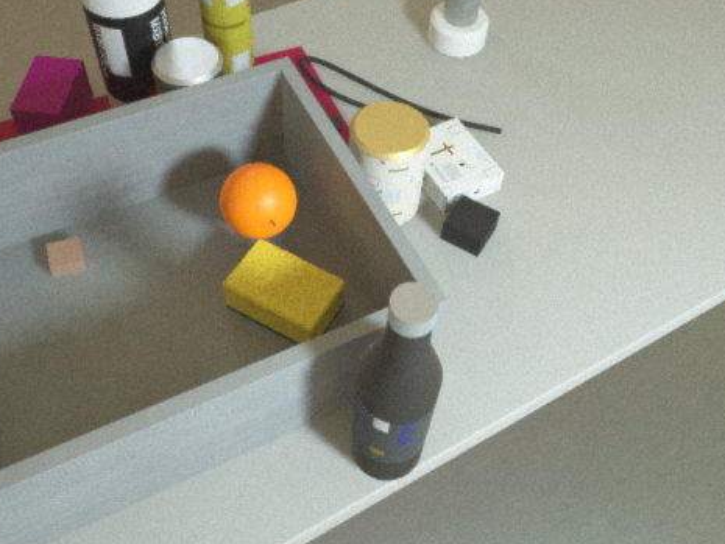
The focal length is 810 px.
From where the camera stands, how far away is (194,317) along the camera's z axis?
743mm

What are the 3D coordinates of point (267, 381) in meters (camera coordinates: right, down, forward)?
(-0.069, 0.079, 0.592)

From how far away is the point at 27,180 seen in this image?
0.72m

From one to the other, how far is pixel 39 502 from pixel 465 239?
435mm

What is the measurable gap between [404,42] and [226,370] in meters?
0.47

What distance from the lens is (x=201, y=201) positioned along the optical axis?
0.82 meters

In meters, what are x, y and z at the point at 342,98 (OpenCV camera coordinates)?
(-0.023, -0.193, 0.905)

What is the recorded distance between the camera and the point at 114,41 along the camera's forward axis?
0.77m

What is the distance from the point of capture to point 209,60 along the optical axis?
2.494 ft

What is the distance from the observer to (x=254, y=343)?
2.400ft

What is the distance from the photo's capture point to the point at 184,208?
31.95 inches

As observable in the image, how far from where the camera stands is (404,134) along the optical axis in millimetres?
736

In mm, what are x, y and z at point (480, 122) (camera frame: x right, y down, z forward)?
(132, -167, 903)

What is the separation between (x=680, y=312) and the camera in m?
0.78
